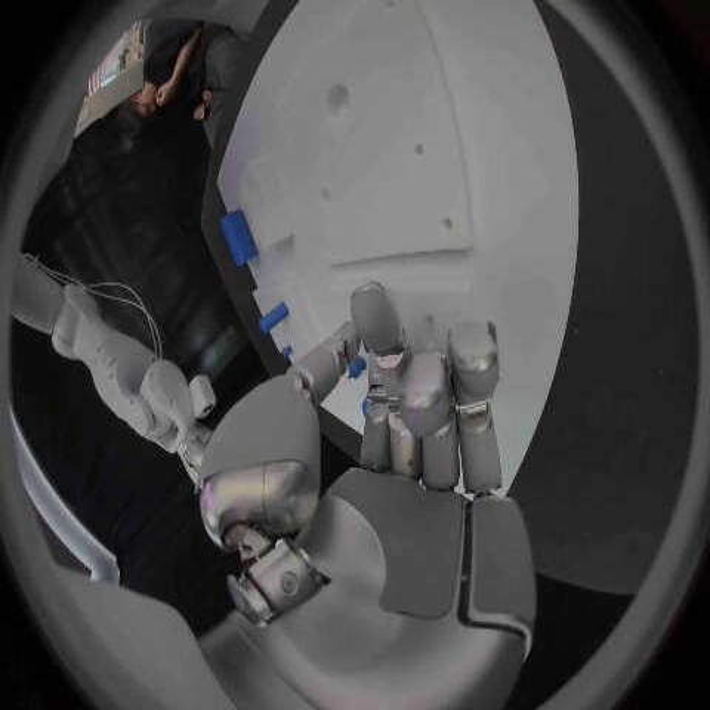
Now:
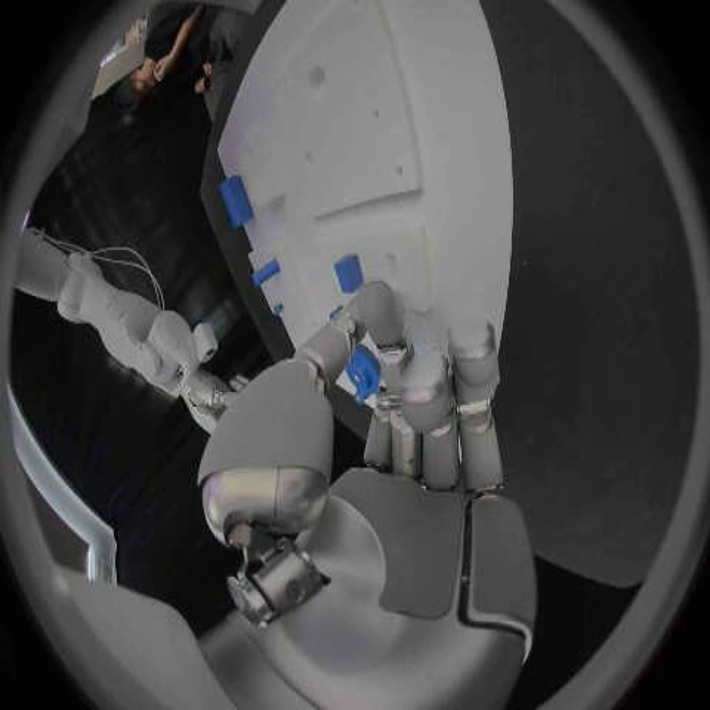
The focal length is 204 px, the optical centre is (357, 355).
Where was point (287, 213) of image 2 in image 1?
[298, 256]
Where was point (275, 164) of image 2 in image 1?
[284, 200]
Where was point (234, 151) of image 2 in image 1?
[235, 182]
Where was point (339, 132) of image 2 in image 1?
[367, 167]
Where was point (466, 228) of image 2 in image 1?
[519, 294]
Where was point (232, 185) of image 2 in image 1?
[234, 219]
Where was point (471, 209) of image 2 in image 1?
[526, 274]
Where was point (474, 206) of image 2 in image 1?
[530, 270]
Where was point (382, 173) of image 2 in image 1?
[424, 224]
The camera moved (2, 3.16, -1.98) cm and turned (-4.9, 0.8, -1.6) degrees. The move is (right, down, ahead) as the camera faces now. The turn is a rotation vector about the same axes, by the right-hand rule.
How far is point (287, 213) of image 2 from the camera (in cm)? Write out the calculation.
Same point in image 1: (298, 256)
Lens distortion: too large to triangulate
Depth by eye ≈ 20.5 cm
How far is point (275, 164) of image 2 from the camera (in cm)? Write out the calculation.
Same point in image 1: (284, 200)
Lens distortion: too large to triangulate
Depth by eye ≈ 16.7 cm
